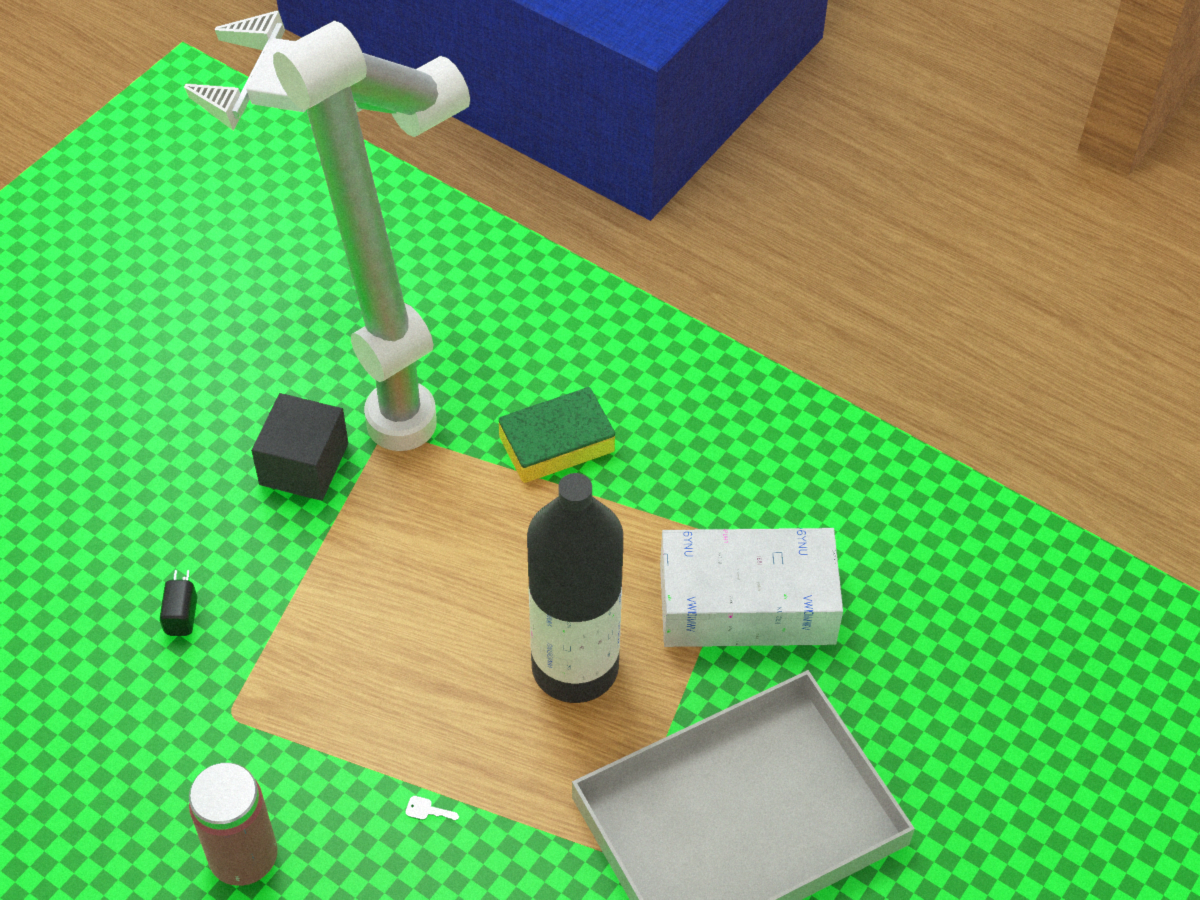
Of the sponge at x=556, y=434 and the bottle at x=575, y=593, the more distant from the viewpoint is the sponge.
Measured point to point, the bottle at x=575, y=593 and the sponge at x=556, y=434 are 0.4 m apart.
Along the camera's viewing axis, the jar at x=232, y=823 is 1.7 m out.
